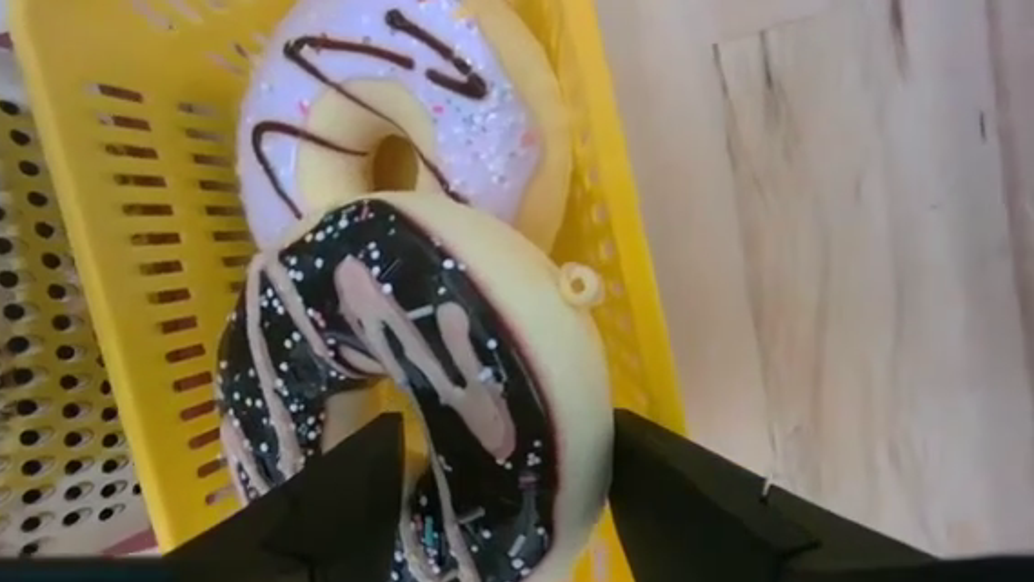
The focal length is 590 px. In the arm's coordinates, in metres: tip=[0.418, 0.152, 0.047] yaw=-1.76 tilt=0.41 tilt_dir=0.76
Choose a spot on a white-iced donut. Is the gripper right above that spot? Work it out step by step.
White-iced donut: at (426, 71)
Where the gripper would land: (510, 436)
Offset right in the picture ≈ -0.017 m
Offset up in the picture ≈ 0.067 m
Picture right, in the arm's axes = (cos(yaw), sin(yaw)) = (cos(-1.76), sin(-1.76)) = (-0.188, -0.982)
Picture up, in the arm's axes = (-sin(yaw), cos(yaw)) = (0.982, -0.188)
Move = offset right × picture right + offset up × picture up = -0.017 × (-0.188, -0.982) + 0.067 × (0.982, -0.188) = (0.069, 0.004) m
Target = tip + move = (0.418, 0.152) + (0.069, 0.004) = (0.487, 0.156) m
Distance to move = √(0.069² + 0.004²) = 0.069 m
Lined up (within 0.02 m)? 0.069 ≥ 0.02, so no
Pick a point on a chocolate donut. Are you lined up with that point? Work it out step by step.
Chocolate donut: at (409, 293)
Where the gripper would land: (510, 436)
Offset right in the picture ≈ -0.010 m
Offset up in the picture ≈ 0.028 m
Picture right, in the arm's axes = (cos(yaw), sin(yaw)) = (cos(-1.76), sin(-1.76)) = (-0.188, -0.982)
Picture up, in the arm's axes = (-sin(yaw), cos(yaw)) = (0.982, -0.188)
Move = offset right × picture right + offset up × picture up = -0.010 × (-0.188, -0.982) + 0.028 × (0.982, -0.188) = (0.029, 0.005) m
Target = tip + move = (0.418, 0.152) + (0.029, 0.005) = (0.447, 0.157) m
Distance to move = √(0.029² + 0.005²) = 0.029 m
Lined up (within 0.02 m)? 0.029 ≥ 0.02, so no
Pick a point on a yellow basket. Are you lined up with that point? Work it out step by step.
Yellow basket: at (135, 64)
Where the gripper would land: (510, 436)
Offset right in the picture ≈ -0.090 m
Offset up in the picture ≈ 0.077 m
Picture right, in the arm's axes = (cos(yaw), sin(yaw)) = (cos(-1.76), sin(-1.76)) = (-0.188, -0.982)
Picture up, in the arm's axes = (-sin(yaw), cos(yaw)) = (0.982, -0.188)
Move = offset right × picture right + offset up × picture up = -0.090 × (-0.188, -0.982) + 0.077 × (0.982, -0.188) = (0.093, 0.074) m
Target = tip + move = (0.418, 0.152) + (0.093, 0.074) = (0.511, 0.226) m
Distance to move = √(0.093² + 0.074²) = 0.119 m
Lined up (within 0.02 m)? 0.119 ≥ 0.02, so no
